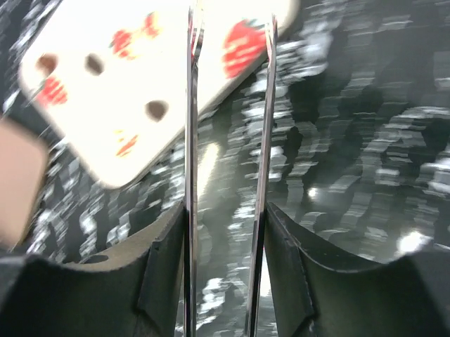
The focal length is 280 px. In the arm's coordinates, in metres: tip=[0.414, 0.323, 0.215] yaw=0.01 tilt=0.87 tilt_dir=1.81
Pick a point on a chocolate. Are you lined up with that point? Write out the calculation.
Chocolate: pixel (157, 109)
Going straight down, the gripper lands at: (269, 182)
Error right in the image ≈ -0.149 m
Error up in the image ≈ 0.097 m
Image right, in the arm's axes = (cos(yaw), sin(yaw)) = (cos(0.01), sin(0.01)) = (1.000, 0.010)
Image up, in the arm's axes = (-sin(yaw), cos(yaw)) = (-0.010, 1.000)
Move = error right × image right + error up × image up = -0.149 × (1.000, 0.010) + 0.097 × (-0.010, 1.000) = (-0.150, 0.096) m
New position = tip + move = (0.414, 0.323) + (-0.150, 0.096) = (0.264, 0.419) m
Distance to move = √((-0.150)² + 0.096²) = 0.178 m
Lined up (within 0.02 m)? 0.178 ≥ 0.02, so no
